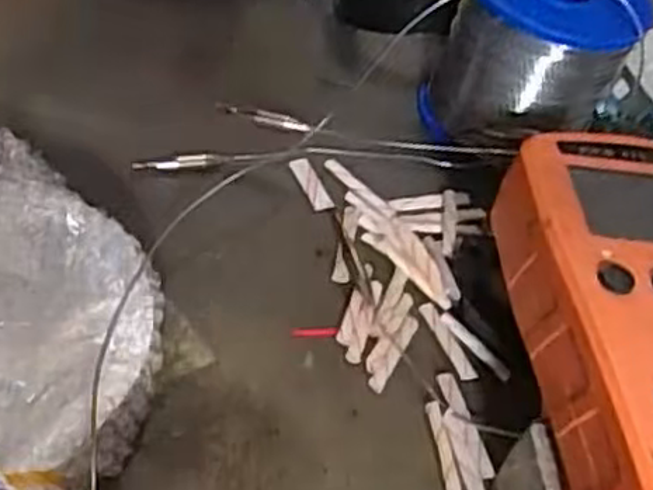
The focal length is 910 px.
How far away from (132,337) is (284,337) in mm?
56

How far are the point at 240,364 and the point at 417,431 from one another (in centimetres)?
5.5

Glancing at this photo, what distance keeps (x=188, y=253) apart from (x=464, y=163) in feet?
0.37

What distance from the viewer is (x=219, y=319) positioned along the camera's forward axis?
0.924 feet

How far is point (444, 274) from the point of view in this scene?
1.010 ft

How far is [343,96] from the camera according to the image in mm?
380

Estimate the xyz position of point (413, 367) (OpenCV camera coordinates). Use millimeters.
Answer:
(26, 37, 285)

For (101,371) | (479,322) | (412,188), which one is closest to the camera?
(101,371)

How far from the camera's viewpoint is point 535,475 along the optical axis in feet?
0.78

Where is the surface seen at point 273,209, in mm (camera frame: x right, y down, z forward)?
(-20, -12, 322)

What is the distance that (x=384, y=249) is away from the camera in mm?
315

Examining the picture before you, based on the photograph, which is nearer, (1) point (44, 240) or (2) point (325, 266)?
(1) point (44, 240)

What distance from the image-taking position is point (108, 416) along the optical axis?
22.3 cm

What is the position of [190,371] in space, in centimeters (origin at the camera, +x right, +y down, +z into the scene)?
(-4.1, 3.7, 26.6)

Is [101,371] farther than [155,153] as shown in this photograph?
No

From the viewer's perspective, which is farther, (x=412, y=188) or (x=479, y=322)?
(x=412, y=188)

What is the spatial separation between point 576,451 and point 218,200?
5.76 inches

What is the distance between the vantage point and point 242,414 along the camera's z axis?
261 millimetres

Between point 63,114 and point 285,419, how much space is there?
0.14 m

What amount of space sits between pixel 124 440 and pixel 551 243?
0.12 metres

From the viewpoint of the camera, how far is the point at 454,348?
293mm

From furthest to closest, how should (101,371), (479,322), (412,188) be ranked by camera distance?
(412,188) → (479,322) → (101,371)

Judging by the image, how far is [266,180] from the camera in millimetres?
328
